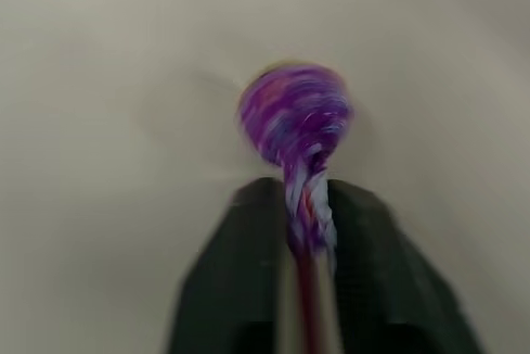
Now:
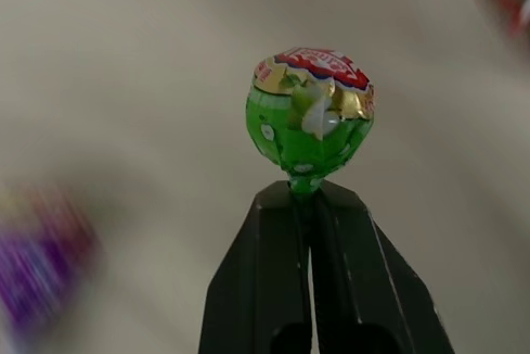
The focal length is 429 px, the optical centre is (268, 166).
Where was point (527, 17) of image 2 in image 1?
out of view
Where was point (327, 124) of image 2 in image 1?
moved
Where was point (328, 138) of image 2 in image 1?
moved
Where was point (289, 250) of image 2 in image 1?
on the gripper
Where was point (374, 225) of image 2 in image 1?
on the gripper
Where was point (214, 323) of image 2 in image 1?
on the gripper
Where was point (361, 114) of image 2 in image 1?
moved
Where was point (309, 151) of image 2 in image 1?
moved
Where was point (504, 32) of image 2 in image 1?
out of view
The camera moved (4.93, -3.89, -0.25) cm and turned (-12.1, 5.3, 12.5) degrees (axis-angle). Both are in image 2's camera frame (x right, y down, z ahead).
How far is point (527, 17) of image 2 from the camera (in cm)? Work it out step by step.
In image 1: out of view, so can't triangulate
Estimated depth ≈ 19.1 cm
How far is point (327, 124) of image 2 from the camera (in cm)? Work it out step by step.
In image 1: it moved, so can't triangulate
Estimated depth ≈ 7.9 cm
